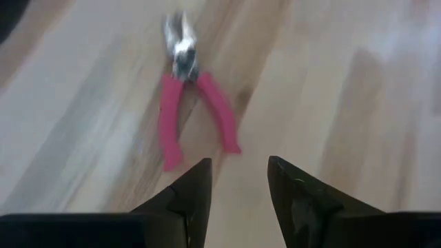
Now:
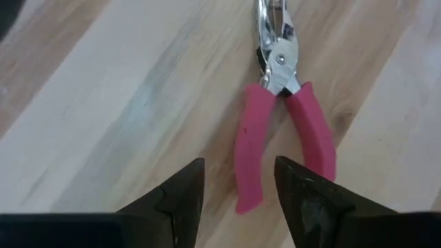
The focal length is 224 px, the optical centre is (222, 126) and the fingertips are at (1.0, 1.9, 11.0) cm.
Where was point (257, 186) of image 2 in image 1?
[179, 148]
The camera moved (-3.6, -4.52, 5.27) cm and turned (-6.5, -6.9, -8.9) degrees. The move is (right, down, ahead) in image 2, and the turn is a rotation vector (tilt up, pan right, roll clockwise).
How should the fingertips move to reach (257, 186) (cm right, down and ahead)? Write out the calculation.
In image 1: (179, 148)
Lens distortion: small
With the camera's turn undone = (179, 148) rotated by (6.5, 6.9, 8.9) degrees = (206, 118)
Shift in y = 118 - 186 = -68 px
Pixels from centre = 118 - 126 = -8 px
Depth = (focal length * move down - pixels from centre * move ahead) / shift = (224 * (-4.52) - (-8) * 5.27) / (-68) = (-1012.48 - (-42.16)) / (-68) = -970.32 / (-68) = 14.3 cm
Right of the camera = (x - centre x) * depth / focal length = (257 - 222) * 14.3 / 224 = 2.2 cm
Down from the camera = (y - centre y) * depth / focal length = (186 - 126) * 14.3 / 224 = 3.8 cm
From the fingertips = (right, down, depth) - fingertips = (2.2, 3.8, 14.3) - (1.0, 1.9, 11.0) = (1.2, 1.9, 3.3) cm
Is that point where the fingertips would close? no
